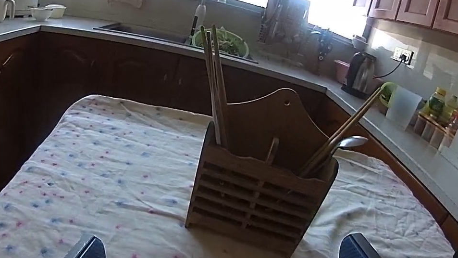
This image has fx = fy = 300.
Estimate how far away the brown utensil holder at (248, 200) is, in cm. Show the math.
Actual span ≈ 14.5 cm
Edge pixels: (196, 174), (317, 209)
Span in pixels = √((317 − 196)² + (209 − 174)²) = 126 px
Depth = focal length × actual span ÷ span in pixels = 300 × 14.5 ÷ 126 = 34.5 cm
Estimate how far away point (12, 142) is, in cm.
118.0
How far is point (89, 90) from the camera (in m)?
1.313
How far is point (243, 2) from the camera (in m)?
1.737
